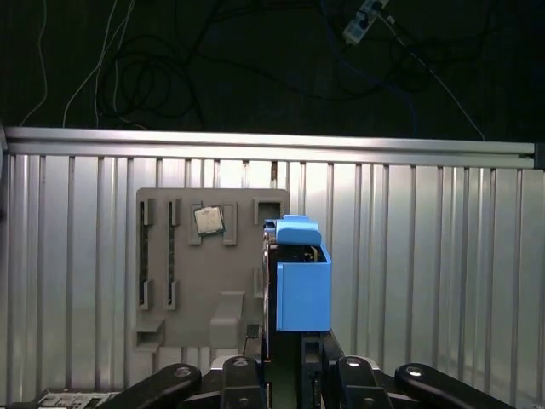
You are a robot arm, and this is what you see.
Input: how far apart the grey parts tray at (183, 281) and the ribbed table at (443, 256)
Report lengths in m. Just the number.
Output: 0.371
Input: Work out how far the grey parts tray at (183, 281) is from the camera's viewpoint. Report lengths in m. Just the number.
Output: 0.460
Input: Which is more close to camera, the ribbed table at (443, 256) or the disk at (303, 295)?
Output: disk
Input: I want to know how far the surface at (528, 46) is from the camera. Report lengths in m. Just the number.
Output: 1.348
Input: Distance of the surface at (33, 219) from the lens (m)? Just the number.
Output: 0.458
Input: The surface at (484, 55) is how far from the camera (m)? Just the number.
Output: 1.342
